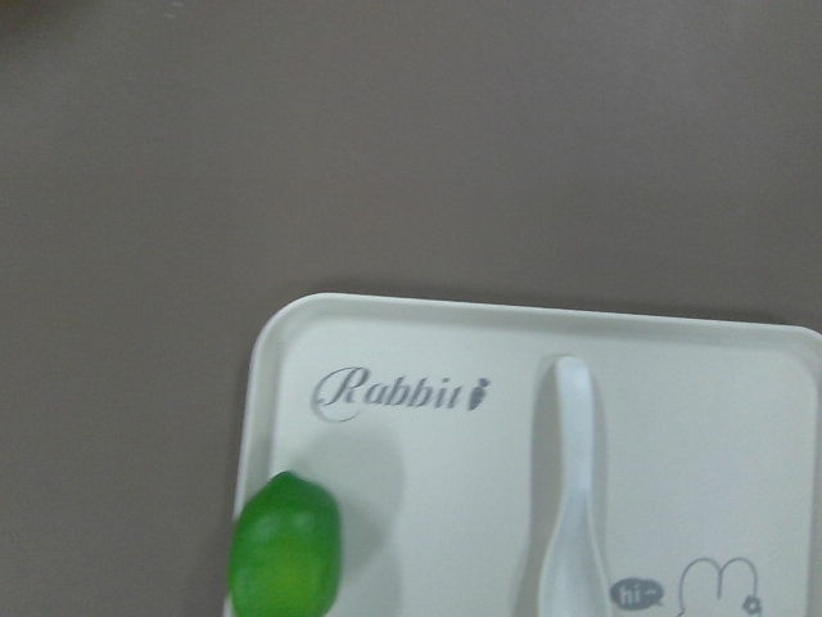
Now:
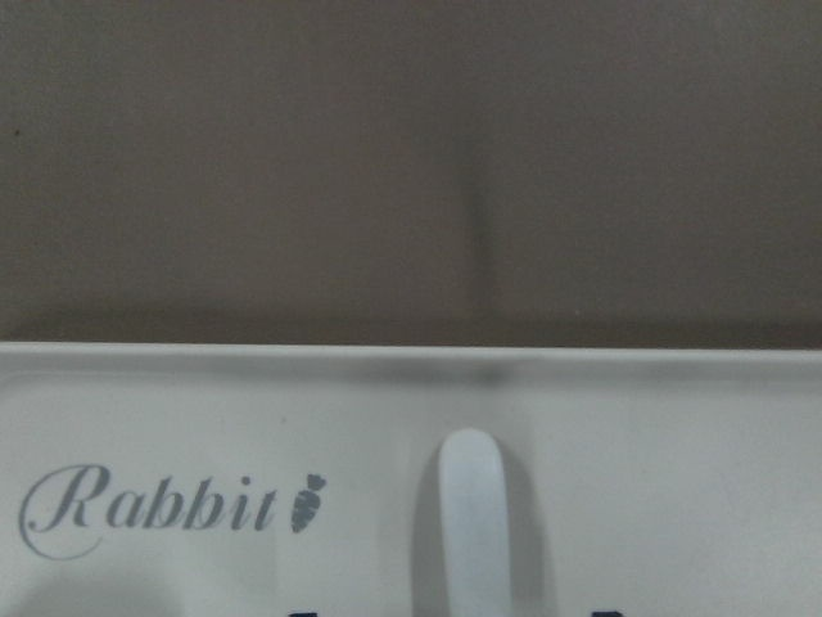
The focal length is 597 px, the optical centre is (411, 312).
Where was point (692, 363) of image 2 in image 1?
[683, 326]
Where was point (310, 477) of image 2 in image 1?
[480, 379]
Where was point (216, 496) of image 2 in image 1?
[428, 388]
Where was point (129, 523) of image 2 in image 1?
[377, 402]
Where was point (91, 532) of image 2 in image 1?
[355, 406]
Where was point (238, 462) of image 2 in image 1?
[441, 369]
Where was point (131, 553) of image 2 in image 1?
[378, 419]
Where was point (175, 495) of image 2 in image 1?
[405, 387]
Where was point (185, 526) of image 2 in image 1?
[409, 404]
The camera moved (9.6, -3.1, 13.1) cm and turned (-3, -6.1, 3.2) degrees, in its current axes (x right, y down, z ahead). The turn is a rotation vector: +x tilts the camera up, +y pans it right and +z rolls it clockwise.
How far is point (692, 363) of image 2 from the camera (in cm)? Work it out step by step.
Same point in image 1: (683, 326)
Lens distortion: small
Corrected for the turn = (683, 326) rotated by (3, 6.1, -3.2) degrees = (764, 277)
Shift in y = 277 - 363 = -86 px
Pixels from centre = 277 - 312 = -35 px
Depth = (focal length * move down - pixels from centre * move ahead) / shift = (597 * (-3.1) - (-35) * 13.1) / (-86) = (-1850.7 - (-458.5)) / (-86) = -1392.2 / (-86) = 16.2 cm
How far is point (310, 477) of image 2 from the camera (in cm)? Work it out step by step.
Same point in image 1: (480, 379)
Lens distortion: small
Corrected for the turn = (480, 379) rotated by (3, 6.1, -3.2) degrees = (548, 343)
Shift in x = 548 - 310 = 238 px
Pixels from centre = 548 - 411 = 137 px
Depth = (focal length * move right - pixels from centre * move ahead) / shift = (597 * 9.6 - 137 * 13.1) / 238 = (5731.2 - 1794.7) / 238 = 3936.5 / 238 = 16.5 cm
